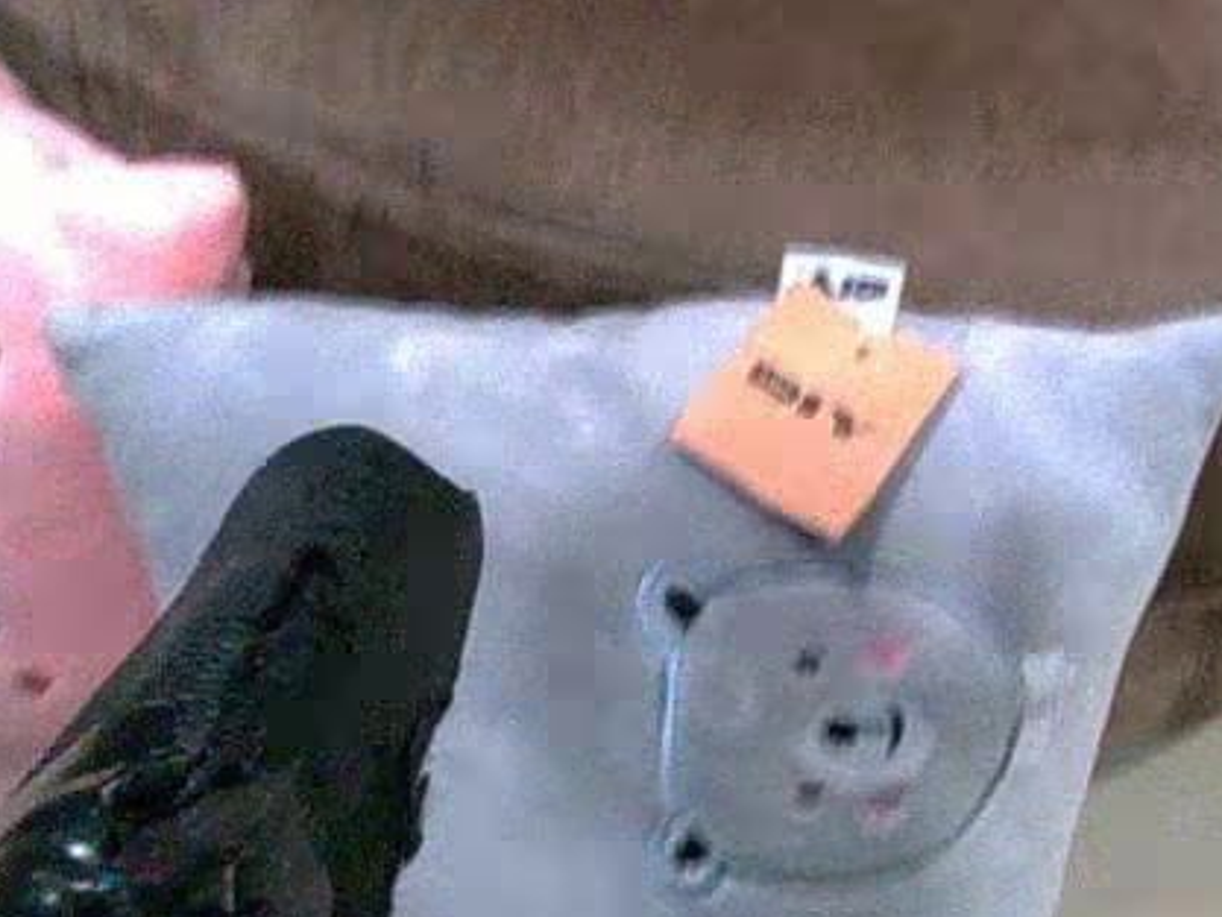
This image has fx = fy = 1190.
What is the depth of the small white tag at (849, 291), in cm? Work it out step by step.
Actual size ≈ 2.7 cm
Endpoints: (782, 282), (901, 299)
Size in pixels = √((901 - 782)² + (299 - 282)²) = 120 px
Depth = focal length · actual size / size in pixels = 1190 · 2.7 / 120 = 26.8 cm
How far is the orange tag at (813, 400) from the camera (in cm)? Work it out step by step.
Actual size ≈ 4.1 cm
Endpoints: (740, 352), (901, 459)
Size in pixels = √((901 - 740)² + (459 - 352)²) = 193 px
Depth = focal length · actual size / size in pixels = 1190 · 4.1 / 193 = 25.3 cm
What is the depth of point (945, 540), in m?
0.238
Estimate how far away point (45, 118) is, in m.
0.337
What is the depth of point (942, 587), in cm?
23.9
